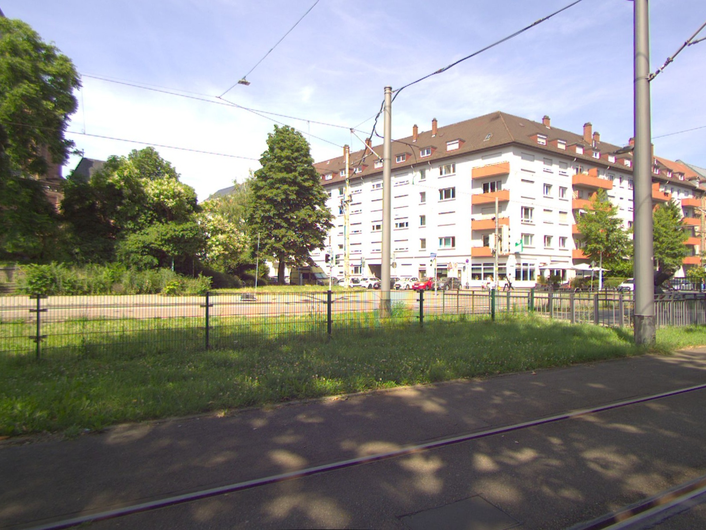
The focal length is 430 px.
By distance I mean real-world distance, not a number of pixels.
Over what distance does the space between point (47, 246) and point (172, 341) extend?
2797 cm

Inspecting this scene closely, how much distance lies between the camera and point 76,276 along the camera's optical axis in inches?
1035

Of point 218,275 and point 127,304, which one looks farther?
point 218,275

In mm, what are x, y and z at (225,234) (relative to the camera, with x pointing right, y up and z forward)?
(-9777, 2255, 32747)

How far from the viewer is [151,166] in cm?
6443

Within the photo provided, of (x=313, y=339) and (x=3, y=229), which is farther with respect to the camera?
(x=3, y=229)

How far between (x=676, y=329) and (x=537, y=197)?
142 feet

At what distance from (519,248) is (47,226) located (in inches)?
1746

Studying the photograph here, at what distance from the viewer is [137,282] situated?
28.8m

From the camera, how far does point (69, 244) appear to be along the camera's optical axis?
1207 inches

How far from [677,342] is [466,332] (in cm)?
428

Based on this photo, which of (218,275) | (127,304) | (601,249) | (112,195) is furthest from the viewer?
(601,249)

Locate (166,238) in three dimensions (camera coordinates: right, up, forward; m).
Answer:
(-13.65, 1.87, 31.11)

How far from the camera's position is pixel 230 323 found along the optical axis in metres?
11.6

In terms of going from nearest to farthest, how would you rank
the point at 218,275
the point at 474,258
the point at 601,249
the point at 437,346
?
the point at 437,346, the point at 218,275, the point at 601,249, the point at 474,258

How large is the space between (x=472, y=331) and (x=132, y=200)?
32.8 metres

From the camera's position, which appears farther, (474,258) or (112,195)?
(474,258)

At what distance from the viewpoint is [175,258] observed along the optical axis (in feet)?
107

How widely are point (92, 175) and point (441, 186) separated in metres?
38.2

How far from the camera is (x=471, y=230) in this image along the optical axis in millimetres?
51120

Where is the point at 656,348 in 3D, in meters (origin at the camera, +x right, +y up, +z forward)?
(5.90, -1.57, 8.77)

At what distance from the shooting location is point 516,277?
48.8 m

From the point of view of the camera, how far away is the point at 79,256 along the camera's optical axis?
3102 centimetres
